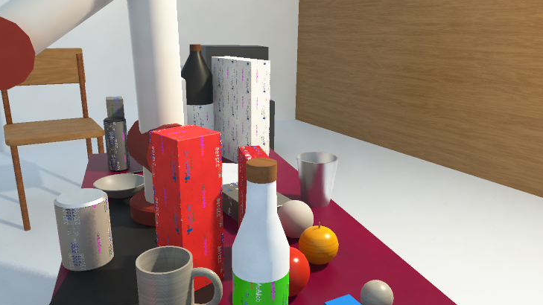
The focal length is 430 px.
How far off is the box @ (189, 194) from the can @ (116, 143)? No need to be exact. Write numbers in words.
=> Fifty-nine centimetres
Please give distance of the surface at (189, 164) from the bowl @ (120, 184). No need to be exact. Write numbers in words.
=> Fifty centimetres
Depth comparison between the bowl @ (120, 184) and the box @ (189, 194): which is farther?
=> The bowl
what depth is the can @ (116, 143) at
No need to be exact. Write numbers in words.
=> One hundred eight centimetres
